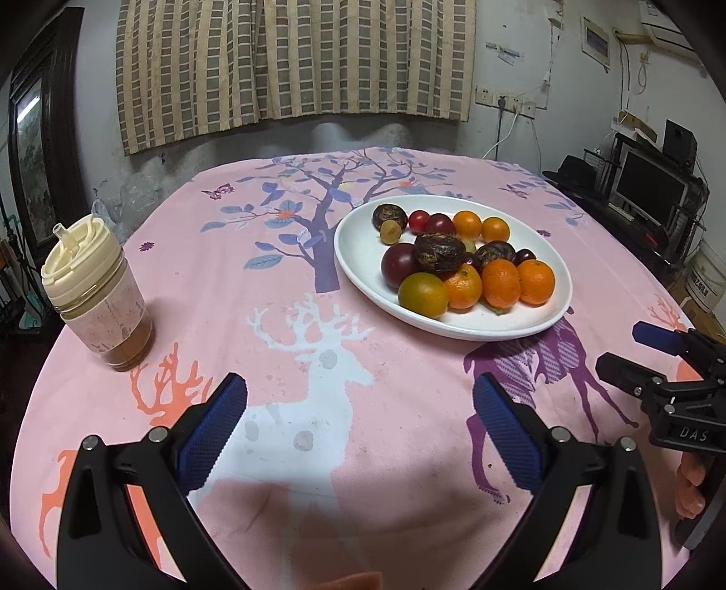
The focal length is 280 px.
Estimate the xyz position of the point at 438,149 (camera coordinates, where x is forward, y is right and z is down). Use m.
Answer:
(1.033, 0.338, -0.638)

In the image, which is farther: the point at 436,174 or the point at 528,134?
the point at 528,134

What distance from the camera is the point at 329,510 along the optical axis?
0.402 ft

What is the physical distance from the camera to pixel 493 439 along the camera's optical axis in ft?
0.285

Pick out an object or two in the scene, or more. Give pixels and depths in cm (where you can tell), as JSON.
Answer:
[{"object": "yellow-green citrus", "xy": [423, 294], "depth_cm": 19.9}, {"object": "brownish drink", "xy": [98, 295]}, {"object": "white oval plate", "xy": [359, 263]}]

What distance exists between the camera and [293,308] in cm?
24.3

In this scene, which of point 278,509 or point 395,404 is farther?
point 395,404

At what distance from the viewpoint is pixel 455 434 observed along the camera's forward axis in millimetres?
159

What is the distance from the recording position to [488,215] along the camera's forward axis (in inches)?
13.54

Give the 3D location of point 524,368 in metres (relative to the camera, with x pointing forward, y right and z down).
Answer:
(0.196, 0.136, 0.057)

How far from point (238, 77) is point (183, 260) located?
2.448 ft

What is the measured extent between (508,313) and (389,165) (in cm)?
43.8

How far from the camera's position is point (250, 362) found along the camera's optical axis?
19.8cm

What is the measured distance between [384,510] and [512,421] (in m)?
0.099

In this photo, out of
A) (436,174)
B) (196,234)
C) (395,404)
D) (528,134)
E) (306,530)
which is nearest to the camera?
(306,530)

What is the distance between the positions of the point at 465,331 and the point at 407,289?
5.2cm

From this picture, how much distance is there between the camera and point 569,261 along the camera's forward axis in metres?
0.310

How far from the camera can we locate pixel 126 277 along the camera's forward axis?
0.166m
